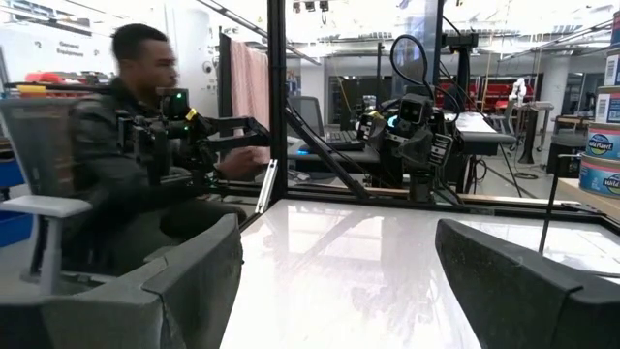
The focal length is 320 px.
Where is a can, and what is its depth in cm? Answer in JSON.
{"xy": [599, 173], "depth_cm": 37.6}
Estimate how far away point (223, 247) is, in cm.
8.8
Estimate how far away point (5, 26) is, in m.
3.437
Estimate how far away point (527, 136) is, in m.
4.363
